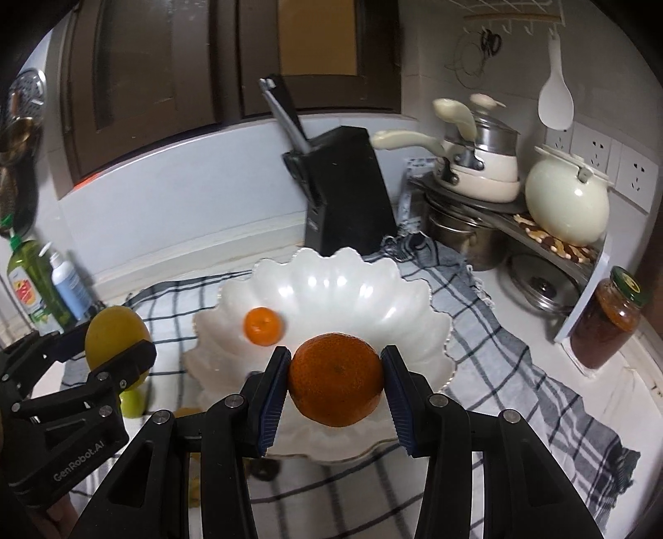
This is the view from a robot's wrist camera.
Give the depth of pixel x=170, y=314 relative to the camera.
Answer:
368mm
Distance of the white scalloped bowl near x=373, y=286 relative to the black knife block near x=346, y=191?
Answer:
154mm
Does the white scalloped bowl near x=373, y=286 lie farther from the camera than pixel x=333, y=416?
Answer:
yep
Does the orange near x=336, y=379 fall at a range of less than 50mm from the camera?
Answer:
nope
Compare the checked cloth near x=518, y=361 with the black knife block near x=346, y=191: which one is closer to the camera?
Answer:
the checked cloth
